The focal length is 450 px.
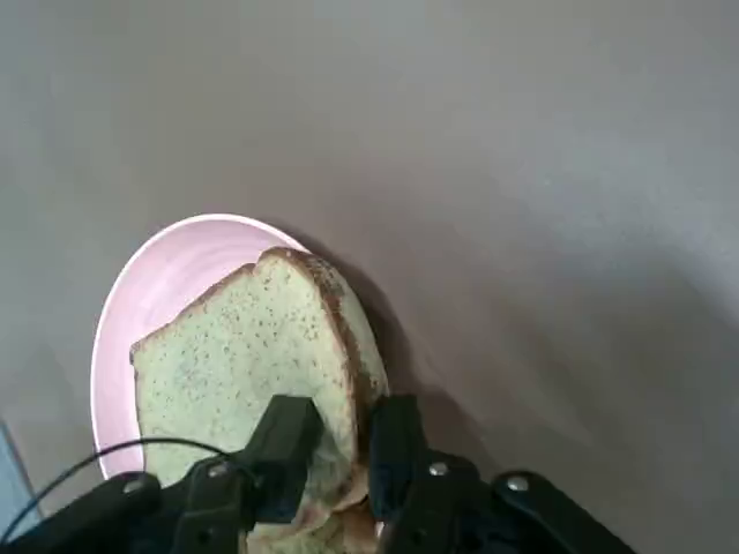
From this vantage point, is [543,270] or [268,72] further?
[268,72]

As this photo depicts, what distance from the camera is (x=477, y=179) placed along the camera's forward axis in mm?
187

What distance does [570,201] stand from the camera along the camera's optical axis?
171mm

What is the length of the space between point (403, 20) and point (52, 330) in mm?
329

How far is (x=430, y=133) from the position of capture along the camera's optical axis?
19.7cm

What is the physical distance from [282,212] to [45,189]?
23.1cm

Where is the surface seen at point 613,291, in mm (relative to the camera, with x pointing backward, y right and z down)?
(-164, 89, 4)

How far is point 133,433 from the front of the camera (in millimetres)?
262

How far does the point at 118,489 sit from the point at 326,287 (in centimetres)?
9.6

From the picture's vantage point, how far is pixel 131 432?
262 mm

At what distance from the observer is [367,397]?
16.3 cm

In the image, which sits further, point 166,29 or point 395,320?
point 166,29

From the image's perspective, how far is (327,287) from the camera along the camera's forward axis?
0.566 feet

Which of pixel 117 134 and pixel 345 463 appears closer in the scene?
pixel 345 463

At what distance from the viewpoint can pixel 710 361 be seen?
0.495 feet

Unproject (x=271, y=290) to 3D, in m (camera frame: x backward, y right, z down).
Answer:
(-0.181, -0.041, 0.003)

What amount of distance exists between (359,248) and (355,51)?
0.095 metres

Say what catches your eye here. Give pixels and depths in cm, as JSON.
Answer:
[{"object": "pink plate", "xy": [162, 289], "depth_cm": 25.3}]
